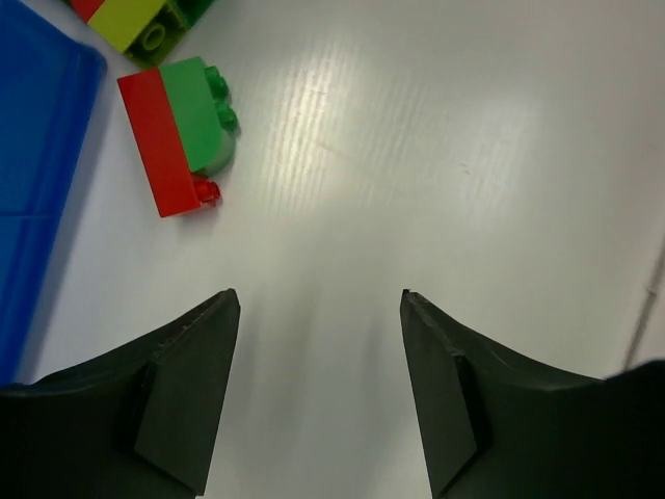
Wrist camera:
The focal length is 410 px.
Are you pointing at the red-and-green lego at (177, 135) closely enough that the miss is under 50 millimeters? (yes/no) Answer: no
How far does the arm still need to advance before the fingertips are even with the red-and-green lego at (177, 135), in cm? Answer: 7.0 centimeters
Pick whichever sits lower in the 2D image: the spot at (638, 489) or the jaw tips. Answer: the spot at (638, 489)
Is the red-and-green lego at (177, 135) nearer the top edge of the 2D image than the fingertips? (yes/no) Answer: yes
